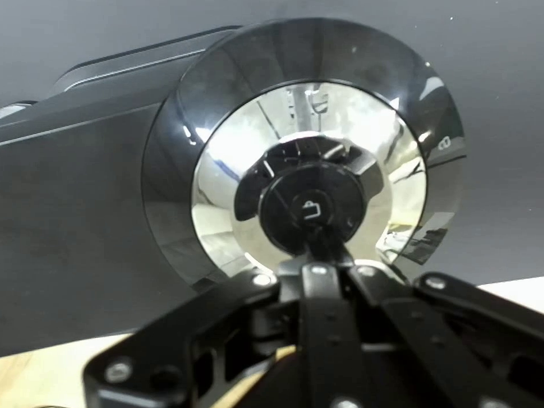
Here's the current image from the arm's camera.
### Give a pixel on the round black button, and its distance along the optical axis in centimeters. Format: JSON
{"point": [299, 195], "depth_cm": 16}

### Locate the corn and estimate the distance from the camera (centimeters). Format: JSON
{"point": null, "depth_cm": null}

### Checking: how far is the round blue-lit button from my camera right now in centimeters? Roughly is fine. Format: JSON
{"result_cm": null}

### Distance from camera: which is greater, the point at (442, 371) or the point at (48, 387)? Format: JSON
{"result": "point at (48, 387)"}

